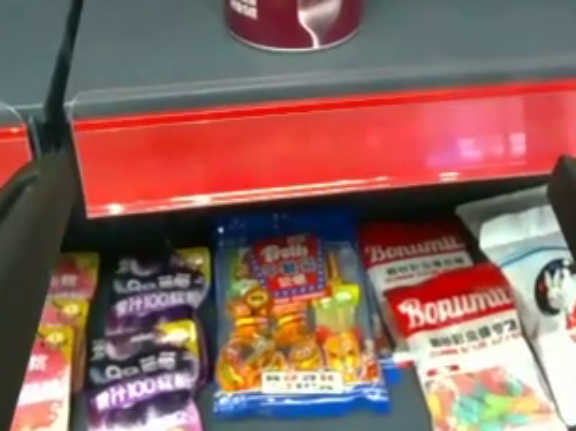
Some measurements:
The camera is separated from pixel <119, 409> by 0.59 metres.
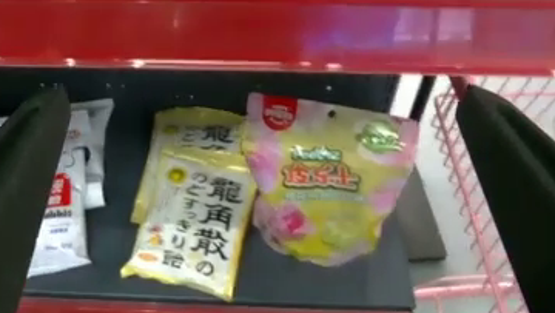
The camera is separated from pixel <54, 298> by 0.58 metres.
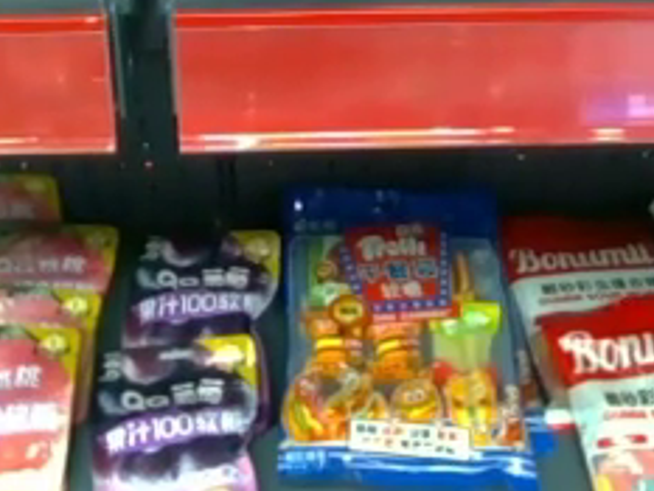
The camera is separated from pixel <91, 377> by 0.65 metres.
